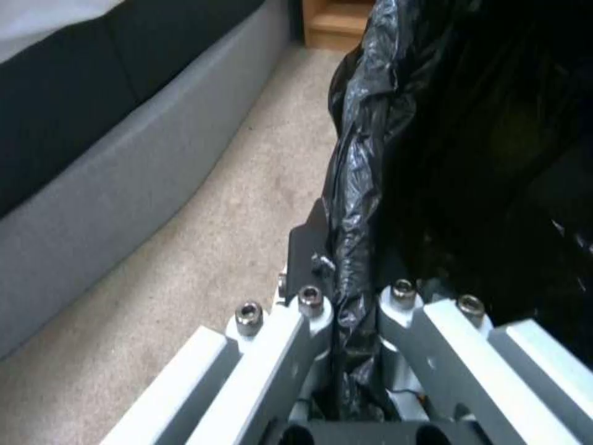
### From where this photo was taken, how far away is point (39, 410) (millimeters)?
443 millimeters

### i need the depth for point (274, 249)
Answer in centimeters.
57.1 centimeters

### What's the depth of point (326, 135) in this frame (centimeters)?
77.0 centimeters

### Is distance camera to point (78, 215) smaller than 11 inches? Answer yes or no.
no

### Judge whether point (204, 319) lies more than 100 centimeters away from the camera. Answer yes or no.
no

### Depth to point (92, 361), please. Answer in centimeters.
47.9 centimeters

